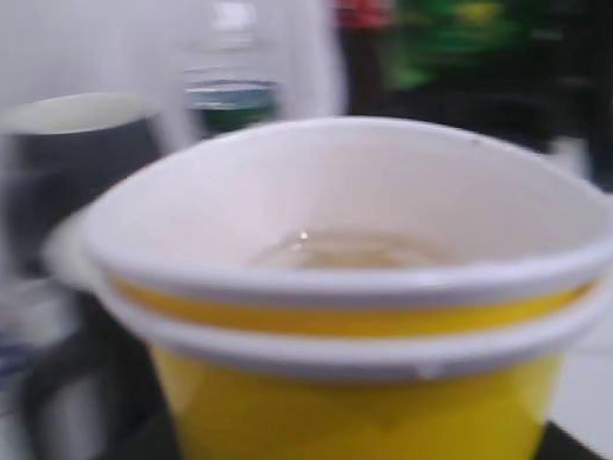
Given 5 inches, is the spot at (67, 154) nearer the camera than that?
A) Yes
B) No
B) No
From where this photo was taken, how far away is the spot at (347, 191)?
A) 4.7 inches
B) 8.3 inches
A) 4.7 inches
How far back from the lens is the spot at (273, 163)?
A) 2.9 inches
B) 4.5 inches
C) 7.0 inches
B) 4.5 inches
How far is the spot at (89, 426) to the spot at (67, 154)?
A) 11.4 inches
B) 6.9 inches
B) 6.9 inches
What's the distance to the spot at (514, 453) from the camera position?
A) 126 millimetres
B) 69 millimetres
B) 69 millimetres
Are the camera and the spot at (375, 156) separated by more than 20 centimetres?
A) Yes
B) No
B) No
